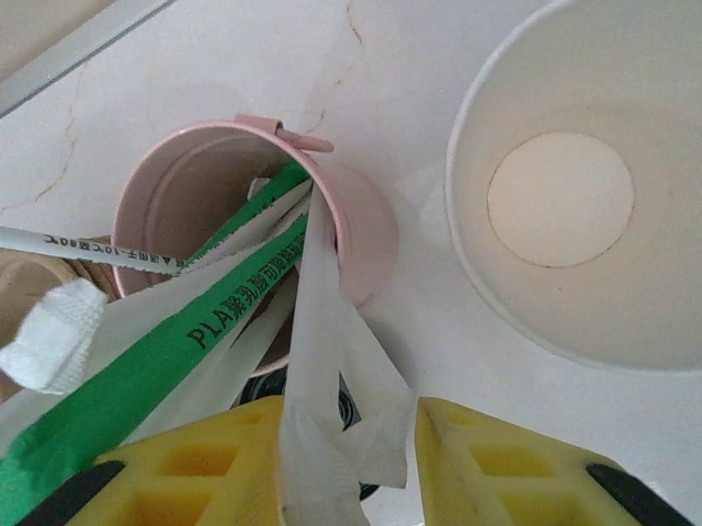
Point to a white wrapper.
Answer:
(324, 329)

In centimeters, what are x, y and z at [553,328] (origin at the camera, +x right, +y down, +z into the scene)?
(5.4, 1.7, 11.3)

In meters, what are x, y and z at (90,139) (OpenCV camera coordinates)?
(-0.185, -0.088, 0.305)

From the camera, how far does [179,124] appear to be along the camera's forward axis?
0.935ft

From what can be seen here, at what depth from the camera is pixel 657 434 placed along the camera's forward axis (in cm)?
22.4

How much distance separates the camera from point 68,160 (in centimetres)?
31.2

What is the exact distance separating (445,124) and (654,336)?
16.2 cm

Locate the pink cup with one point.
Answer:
(362, 219)

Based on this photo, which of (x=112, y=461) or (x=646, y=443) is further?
(x=646, y=443)

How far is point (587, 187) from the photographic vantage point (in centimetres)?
18.8

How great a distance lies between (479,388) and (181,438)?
0.207 metres

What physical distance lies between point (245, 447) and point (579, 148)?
7.30 inches

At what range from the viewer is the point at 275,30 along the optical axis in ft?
0.855

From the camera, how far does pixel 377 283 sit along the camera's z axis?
9.28 inches

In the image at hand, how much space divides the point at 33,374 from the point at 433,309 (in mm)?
204

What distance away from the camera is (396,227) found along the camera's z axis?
250mm

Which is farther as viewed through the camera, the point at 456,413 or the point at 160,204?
the point at 160,204

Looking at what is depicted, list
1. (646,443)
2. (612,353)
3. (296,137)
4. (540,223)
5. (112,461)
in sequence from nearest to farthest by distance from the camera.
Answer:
(112,461) → (612,353) → (296,137) → (540,223) → (646,443)

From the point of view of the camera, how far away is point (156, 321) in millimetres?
96
